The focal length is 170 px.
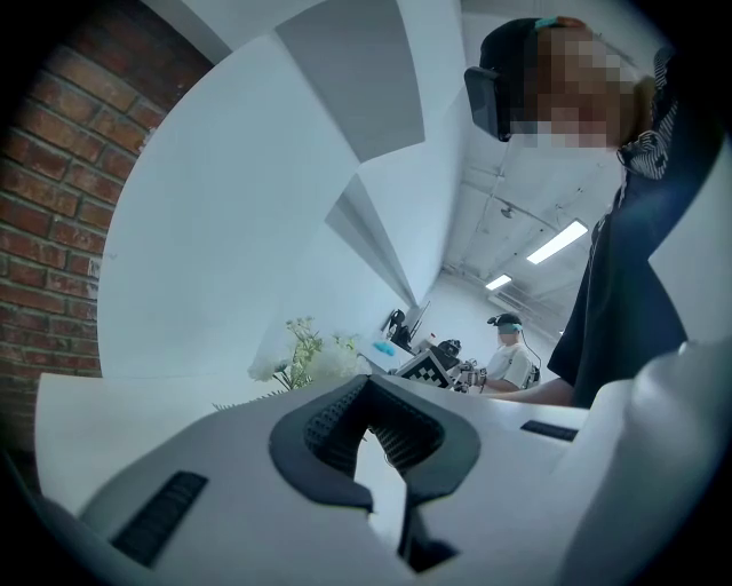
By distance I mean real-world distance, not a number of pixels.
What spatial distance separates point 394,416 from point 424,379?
18.7cm

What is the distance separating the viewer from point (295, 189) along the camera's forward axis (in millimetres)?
352

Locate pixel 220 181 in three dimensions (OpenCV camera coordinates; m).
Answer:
(-0.254, -0.195, 0.216)

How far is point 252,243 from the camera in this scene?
0.331 metres

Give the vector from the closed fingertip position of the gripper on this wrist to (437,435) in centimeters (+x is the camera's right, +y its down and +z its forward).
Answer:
(1.9, 0.0, -5.8)

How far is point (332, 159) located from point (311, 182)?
0.089 m

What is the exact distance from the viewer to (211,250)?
10.24 inches

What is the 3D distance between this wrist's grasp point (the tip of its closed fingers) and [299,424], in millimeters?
65

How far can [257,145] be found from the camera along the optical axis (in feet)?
0.763

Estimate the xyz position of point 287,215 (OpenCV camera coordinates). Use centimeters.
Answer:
(-18.9, -18.6, 37.3)

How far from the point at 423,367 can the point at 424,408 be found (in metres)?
0.200

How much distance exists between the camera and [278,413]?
5.9 cm

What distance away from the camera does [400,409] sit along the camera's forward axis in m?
0.073

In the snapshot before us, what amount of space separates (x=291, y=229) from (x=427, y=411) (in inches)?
17.83

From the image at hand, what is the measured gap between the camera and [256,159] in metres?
0.247

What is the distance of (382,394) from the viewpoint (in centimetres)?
8.6

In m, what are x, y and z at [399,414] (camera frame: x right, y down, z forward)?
(0.016, 0.059, 0.073)

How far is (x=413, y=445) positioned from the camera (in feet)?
0.208

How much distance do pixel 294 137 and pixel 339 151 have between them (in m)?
0.142
